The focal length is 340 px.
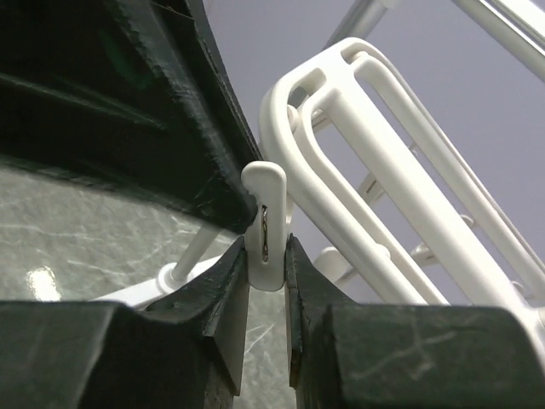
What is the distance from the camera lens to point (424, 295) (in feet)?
0.438

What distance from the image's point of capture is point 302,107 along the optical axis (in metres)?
0.135

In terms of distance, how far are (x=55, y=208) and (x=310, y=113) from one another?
540 millimetres

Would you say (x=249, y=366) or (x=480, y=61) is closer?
(x=480, y=61)

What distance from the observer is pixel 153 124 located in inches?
3.70

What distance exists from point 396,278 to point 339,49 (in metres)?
0.112

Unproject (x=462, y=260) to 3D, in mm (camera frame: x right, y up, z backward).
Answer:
(95, -30, -171)

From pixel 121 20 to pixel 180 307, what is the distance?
7.2 cm

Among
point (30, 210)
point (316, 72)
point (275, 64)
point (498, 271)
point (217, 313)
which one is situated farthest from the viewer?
point (275, 64)

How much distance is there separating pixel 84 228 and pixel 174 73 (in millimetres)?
531

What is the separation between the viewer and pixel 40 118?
0.093 metres

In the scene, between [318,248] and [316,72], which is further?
[318,248]

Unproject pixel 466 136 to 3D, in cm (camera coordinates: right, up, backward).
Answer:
(23.1, 8.2, -41.1)

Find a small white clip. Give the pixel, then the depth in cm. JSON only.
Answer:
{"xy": [265, 204], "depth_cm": 11.4}

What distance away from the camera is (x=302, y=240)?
631 millimetres

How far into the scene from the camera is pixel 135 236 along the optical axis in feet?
1.853

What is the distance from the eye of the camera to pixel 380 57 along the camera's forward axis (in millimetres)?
189

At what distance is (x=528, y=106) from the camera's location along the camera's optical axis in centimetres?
36.5
